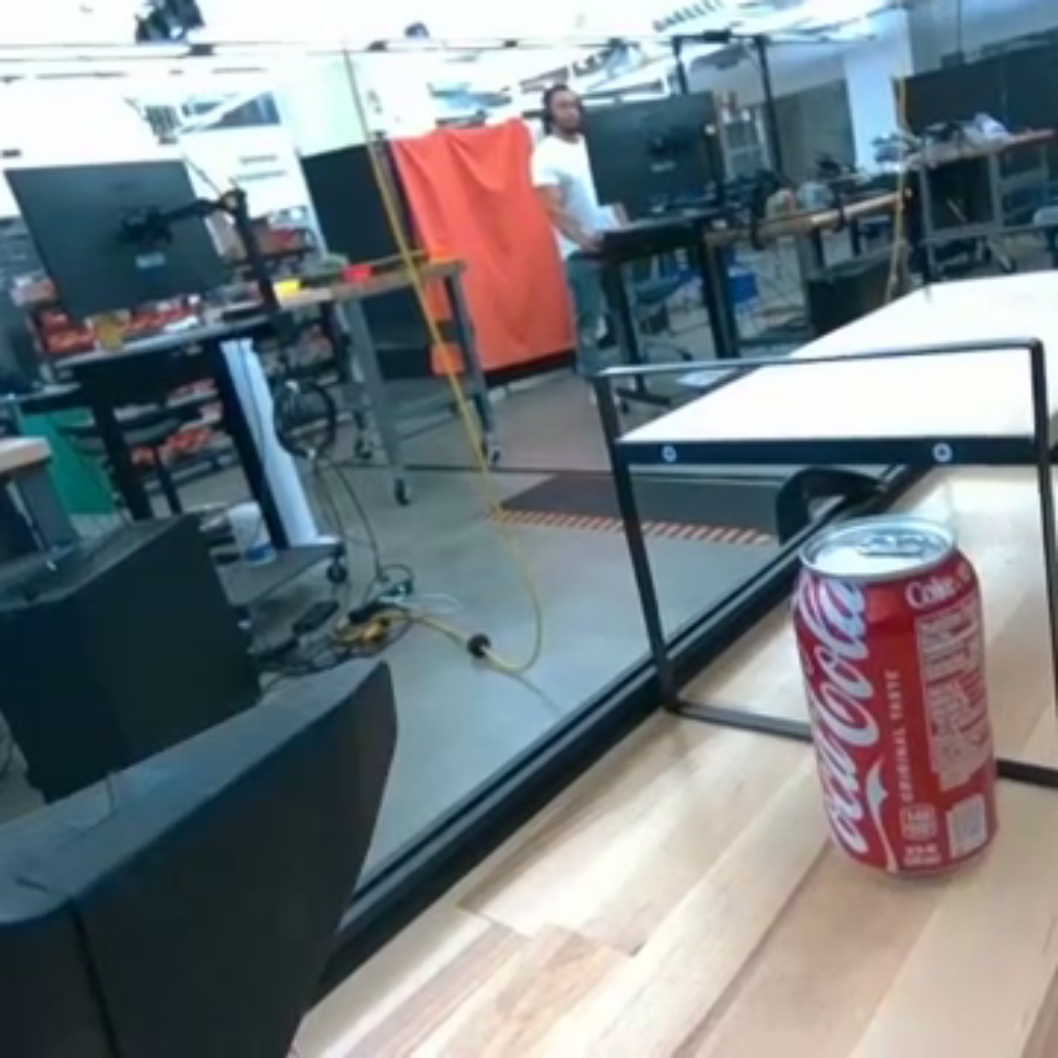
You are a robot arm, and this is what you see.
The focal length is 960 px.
Q: Check whether the width of the red cola can is under 3 in.
A: Yes.
Q: How long would the red cola can be if I held it up to a ruler? Use inches.
A: 5.1 in.
